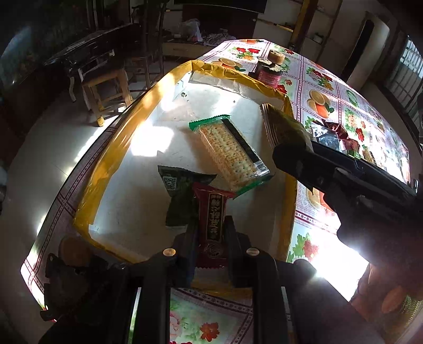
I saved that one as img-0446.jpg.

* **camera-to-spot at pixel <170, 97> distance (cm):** 22.0
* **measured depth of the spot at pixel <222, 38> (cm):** 151.3
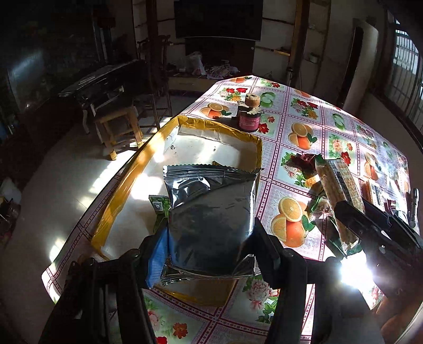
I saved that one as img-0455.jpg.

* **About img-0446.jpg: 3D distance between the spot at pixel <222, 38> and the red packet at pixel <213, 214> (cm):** 230.4
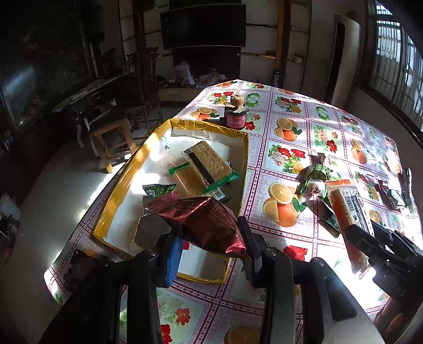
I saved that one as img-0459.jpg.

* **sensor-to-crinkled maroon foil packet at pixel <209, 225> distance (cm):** 9.5
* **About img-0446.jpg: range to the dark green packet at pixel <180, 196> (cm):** 13.5
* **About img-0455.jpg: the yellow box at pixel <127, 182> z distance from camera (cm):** 22.6
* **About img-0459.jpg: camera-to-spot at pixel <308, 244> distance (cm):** 20.6
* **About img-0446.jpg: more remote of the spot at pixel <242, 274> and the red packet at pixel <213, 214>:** red packet at pixel <213, 214>
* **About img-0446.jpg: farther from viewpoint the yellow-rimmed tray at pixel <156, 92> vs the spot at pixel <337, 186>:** yellow-rimmed tray at pixel <156, 92>
